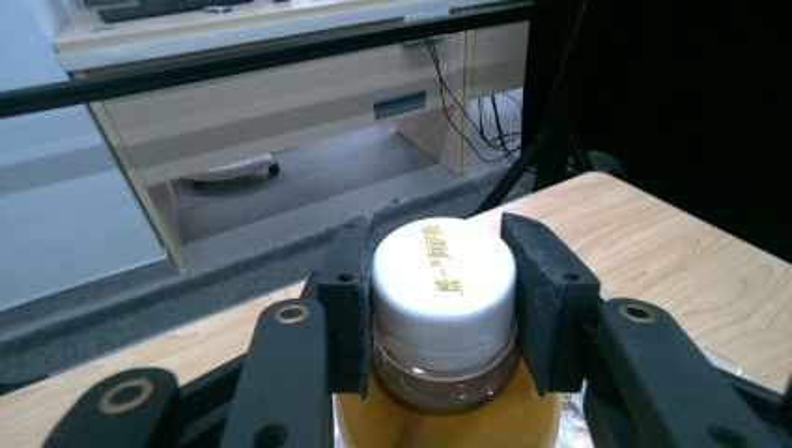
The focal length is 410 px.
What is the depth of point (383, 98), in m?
1.462
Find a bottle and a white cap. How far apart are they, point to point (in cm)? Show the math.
Bottle: pixel (452, 392), depth ≈ 8.2 cm
White cap: pixel (443, 269), depth ≈ 8.7 cm
Difference in the image plane ≈ 2.4 cm
Depth difference = 8.7 - 8.2 = 0.5 cm
Total distance = √(difference in the image plane² + depth difference²) = √(2.4² + 0.5²) = 2.5 cm
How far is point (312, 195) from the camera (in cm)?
175.4
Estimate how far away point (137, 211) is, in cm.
125.9
